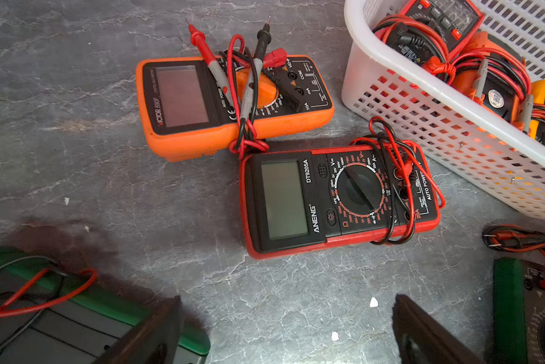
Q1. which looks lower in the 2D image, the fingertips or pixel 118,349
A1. Pixel 118,349.

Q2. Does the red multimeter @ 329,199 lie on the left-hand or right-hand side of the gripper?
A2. Right.

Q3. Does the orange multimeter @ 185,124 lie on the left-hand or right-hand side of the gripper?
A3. Left.

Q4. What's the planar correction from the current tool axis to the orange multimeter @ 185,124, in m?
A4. 0.078 m to the left; 0.050 m up.

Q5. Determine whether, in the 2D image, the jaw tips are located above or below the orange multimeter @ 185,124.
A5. Below.

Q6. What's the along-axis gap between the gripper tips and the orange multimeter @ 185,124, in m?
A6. 0.109 m.

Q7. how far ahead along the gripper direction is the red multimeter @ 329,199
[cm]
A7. 10.6 cm.

